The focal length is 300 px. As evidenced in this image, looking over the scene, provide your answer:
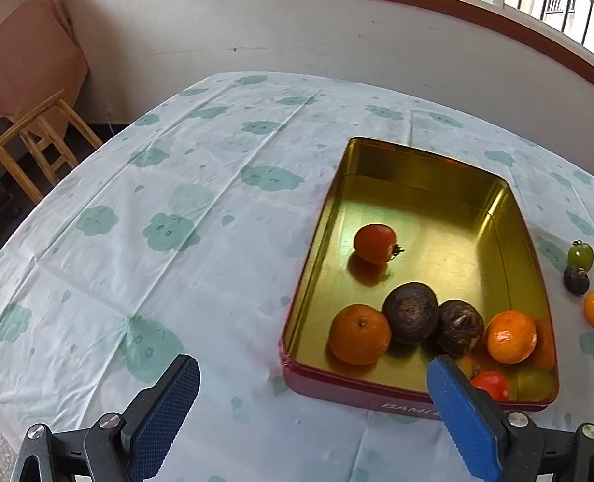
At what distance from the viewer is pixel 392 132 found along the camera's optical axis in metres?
0.393

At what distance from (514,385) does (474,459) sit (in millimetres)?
151

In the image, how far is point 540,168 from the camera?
1.248ft

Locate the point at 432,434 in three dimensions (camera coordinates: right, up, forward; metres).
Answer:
(0.083, -0.116, 0.139)

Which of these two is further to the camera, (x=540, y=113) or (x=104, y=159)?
(x=540, y=113)

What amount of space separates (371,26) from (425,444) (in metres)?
1.070

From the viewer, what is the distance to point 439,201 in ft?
0.937

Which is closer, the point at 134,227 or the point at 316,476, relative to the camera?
the point at 316,476

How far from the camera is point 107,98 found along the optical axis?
1479 mm

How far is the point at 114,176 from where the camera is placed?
32.5cm

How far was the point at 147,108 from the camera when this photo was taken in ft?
4.667

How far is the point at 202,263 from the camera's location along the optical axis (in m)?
0.229

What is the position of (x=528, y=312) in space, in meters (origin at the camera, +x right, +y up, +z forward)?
(0.173, -0.049, 0.169)

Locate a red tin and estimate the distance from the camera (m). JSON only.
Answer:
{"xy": [366, 393], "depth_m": 0.129}

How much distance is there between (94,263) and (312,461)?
0.797ft

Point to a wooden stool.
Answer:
(43,140)

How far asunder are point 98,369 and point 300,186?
9.62 inches

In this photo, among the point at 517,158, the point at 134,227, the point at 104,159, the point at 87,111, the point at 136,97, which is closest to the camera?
the point at 134,227

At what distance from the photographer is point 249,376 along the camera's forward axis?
169 mm

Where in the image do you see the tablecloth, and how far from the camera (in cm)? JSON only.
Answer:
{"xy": [171, 237], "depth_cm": 24.9}
